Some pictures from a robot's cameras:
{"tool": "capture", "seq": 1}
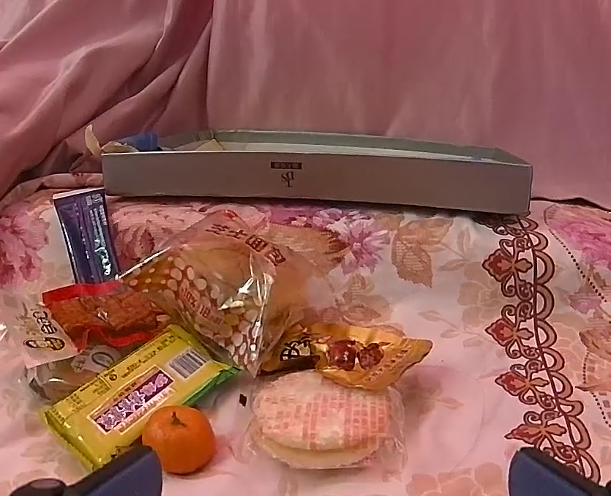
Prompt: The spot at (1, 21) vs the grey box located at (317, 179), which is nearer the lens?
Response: The grey box located at (317, 179), by the look of it.

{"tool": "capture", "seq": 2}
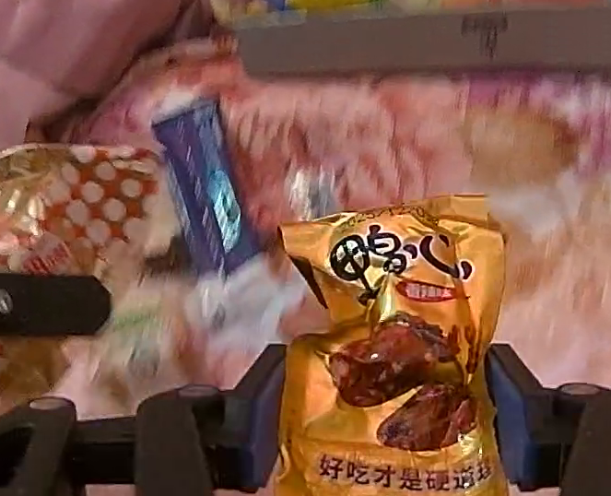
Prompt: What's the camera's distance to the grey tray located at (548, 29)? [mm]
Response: Close to 292 millimeters.

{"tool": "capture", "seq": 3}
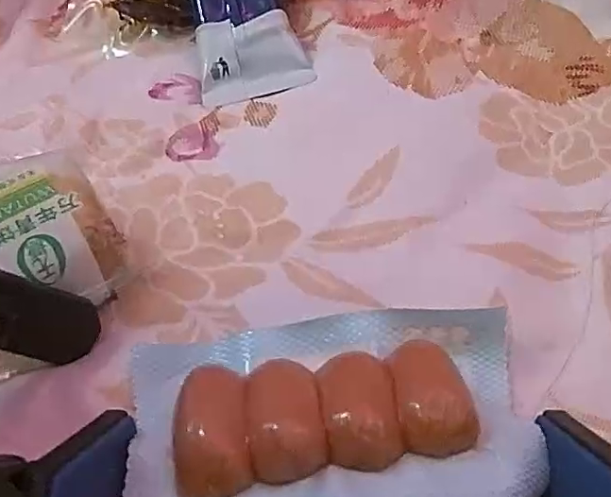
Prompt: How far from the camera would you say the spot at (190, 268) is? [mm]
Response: 191 millimeters, roughly.

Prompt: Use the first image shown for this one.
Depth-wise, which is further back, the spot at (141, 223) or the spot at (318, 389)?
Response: My answer is the spot at (141, 223).

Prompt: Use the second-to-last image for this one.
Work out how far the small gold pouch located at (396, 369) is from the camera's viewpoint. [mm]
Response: Estimated at 122 millimeters.

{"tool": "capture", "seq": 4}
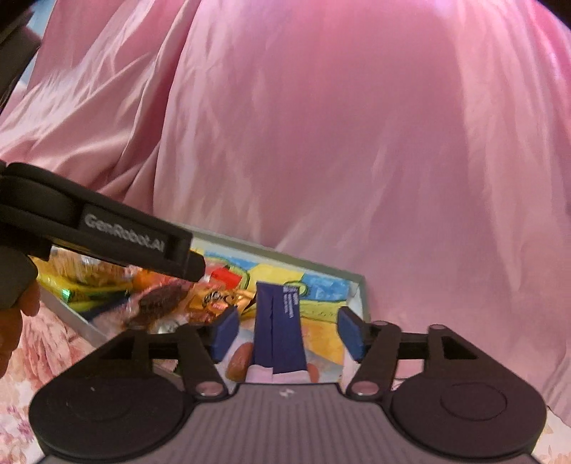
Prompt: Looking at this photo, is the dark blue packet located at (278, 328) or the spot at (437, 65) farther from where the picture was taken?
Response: The spot at (437, 65), it's more distant.

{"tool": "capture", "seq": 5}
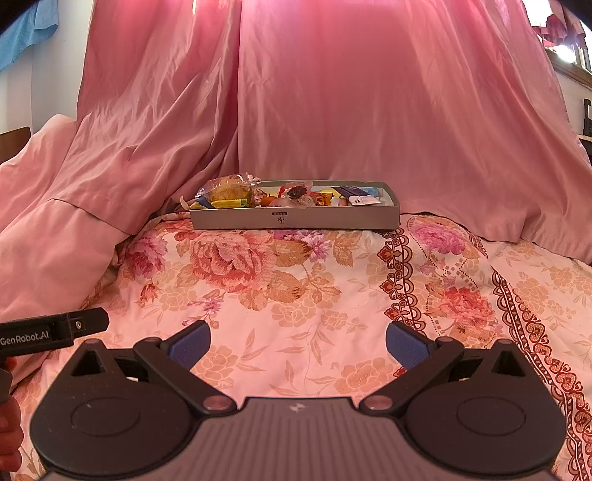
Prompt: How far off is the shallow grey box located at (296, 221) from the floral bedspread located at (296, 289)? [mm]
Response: Approximately 102 millimeters.

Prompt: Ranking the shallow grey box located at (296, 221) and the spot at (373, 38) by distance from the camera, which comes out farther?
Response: My answer is the spot at (373, 38).

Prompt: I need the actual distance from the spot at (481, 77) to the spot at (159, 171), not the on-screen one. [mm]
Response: ~719 millimeters

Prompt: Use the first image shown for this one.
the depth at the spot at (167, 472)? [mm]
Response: Roughly 244 millimeters from the viewpoint.

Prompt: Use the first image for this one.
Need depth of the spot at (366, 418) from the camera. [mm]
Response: About 249 millimeters.

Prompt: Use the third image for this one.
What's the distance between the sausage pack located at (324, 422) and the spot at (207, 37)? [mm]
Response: They're about 193 millimeters apart.

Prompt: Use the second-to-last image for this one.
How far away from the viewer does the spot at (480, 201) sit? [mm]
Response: 311 millimeters from the camera.

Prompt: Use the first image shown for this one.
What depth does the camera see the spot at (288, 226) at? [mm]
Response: Looks like 391 millimeters.

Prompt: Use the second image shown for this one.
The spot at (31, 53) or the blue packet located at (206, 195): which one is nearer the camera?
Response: The blue packet located at (206, 195) is closer.

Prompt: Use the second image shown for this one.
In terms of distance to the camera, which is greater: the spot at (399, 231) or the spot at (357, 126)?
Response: It would be the spot at (357, 126).

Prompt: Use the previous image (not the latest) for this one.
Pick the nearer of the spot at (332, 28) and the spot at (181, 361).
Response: Should be the spot at (181, 361).

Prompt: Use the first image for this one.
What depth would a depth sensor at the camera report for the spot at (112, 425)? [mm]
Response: The camera is 259 millimeters from the spot at (112, 425).

